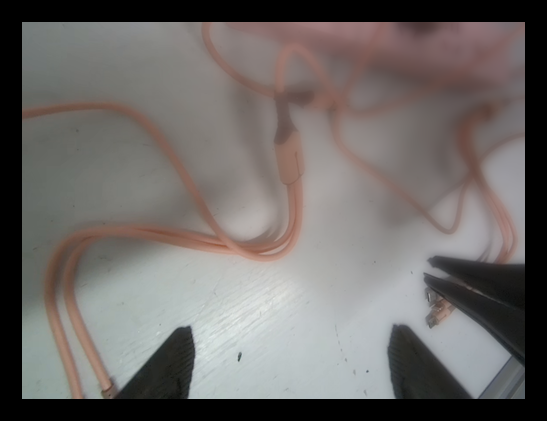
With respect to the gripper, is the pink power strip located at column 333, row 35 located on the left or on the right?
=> Right
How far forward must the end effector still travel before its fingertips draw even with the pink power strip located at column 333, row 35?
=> 120 mm
